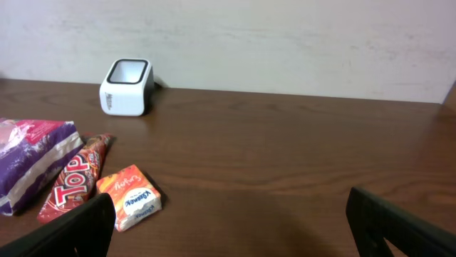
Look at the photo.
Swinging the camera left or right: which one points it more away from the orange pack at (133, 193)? Right
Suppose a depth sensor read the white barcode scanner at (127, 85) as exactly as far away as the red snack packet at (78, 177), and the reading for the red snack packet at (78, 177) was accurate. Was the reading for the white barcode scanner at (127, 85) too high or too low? Too low
